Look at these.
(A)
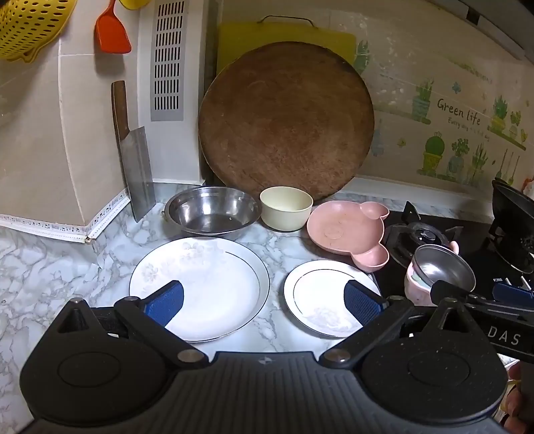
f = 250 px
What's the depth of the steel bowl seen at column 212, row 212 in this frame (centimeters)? 55.2
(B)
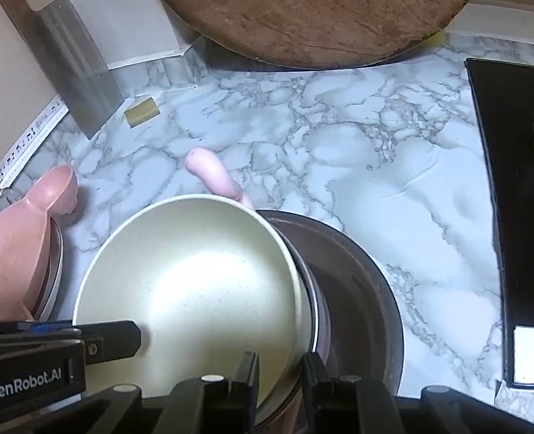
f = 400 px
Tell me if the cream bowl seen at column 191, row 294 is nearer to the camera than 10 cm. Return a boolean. False
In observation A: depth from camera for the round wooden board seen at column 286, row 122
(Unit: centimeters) 49.1
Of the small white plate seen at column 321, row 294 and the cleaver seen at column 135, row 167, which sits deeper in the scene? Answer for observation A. cleaver
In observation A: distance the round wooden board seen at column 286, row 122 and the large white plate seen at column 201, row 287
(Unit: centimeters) 36.1
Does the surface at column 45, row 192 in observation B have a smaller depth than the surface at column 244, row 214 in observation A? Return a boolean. True
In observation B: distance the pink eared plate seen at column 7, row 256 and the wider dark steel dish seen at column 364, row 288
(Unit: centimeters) 36.2
